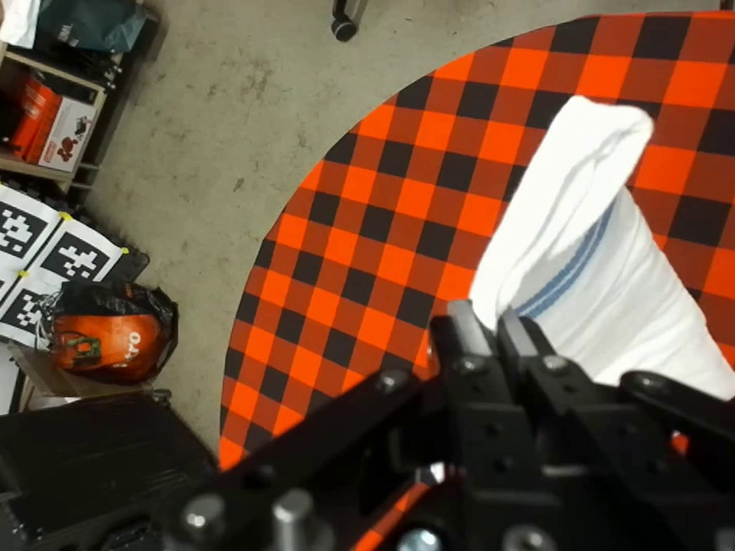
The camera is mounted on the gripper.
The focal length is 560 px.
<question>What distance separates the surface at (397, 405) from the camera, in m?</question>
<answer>0.111</answer>
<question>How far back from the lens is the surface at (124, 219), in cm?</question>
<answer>217.4</answer>
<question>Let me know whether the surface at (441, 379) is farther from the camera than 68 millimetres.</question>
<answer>Yes</answer>
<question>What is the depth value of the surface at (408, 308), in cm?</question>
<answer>66.5</answer>
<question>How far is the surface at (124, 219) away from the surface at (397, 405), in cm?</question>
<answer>228.0</answer>
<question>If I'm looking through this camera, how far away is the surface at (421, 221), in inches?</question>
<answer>26.0</answer>
